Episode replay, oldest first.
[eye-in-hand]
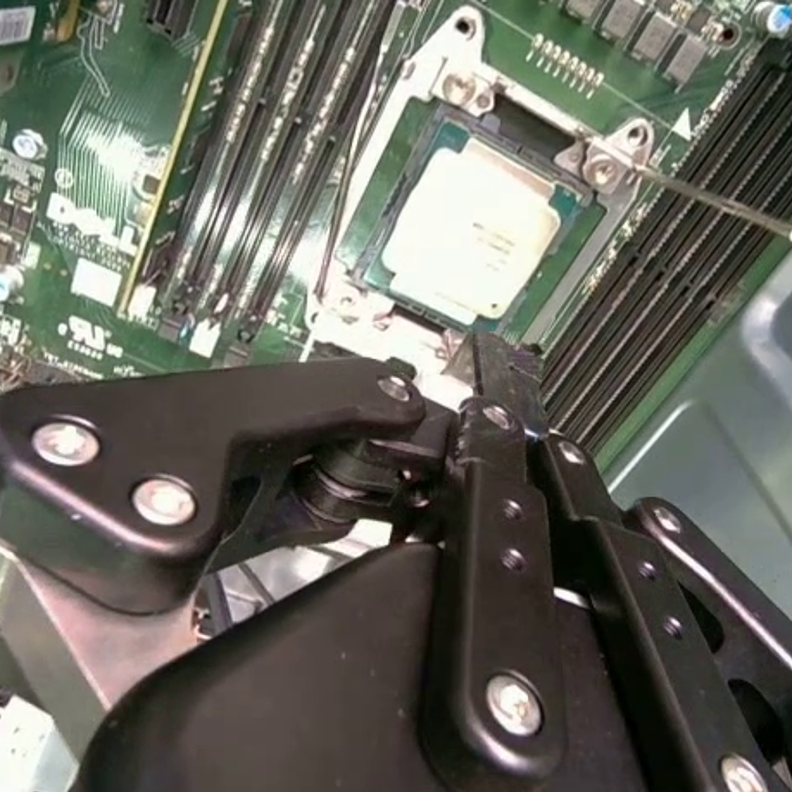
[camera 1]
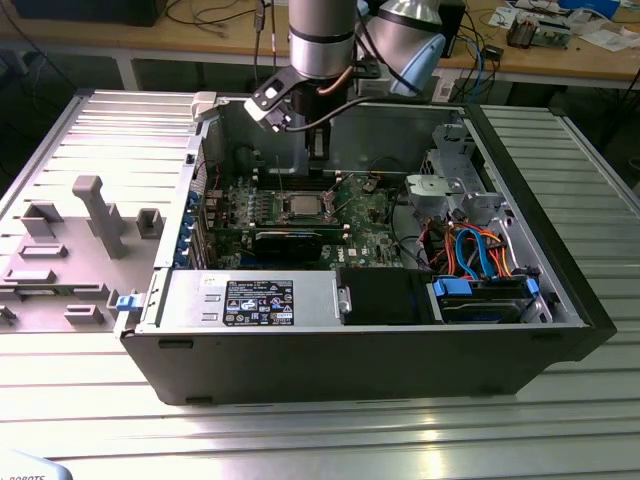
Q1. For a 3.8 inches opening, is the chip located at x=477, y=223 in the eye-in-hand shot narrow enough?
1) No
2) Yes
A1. 2

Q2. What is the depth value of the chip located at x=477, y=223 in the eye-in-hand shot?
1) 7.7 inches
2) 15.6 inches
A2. 1

